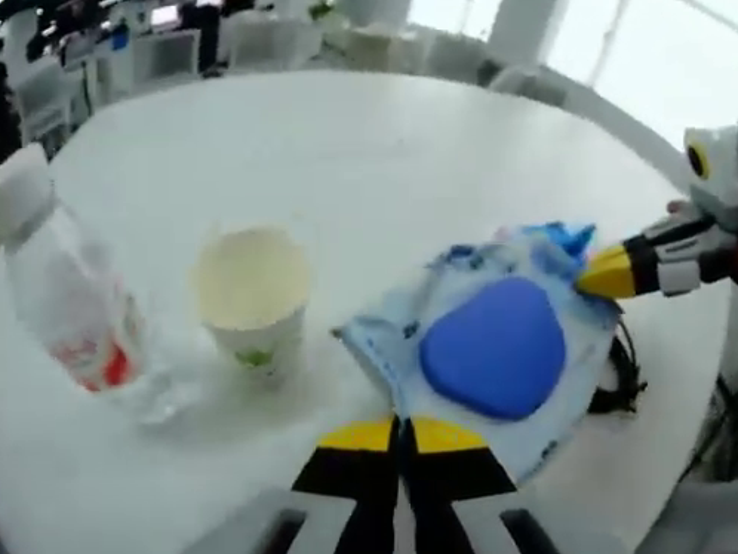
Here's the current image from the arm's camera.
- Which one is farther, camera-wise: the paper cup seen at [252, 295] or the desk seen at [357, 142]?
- The desk
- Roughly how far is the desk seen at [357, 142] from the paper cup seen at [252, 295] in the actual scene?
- About 37.7 centimetres
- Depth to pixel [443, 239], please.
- About 32.4 centimetres
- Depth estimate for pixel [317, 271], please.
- About 27.0 centimetres
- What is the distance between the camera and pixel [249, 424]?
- About 17.6 centimetres
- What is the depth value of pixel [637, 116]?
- About 137.3 centimetres
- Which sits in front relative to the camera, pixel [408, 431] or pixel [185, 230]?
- Pixel [408, 431]
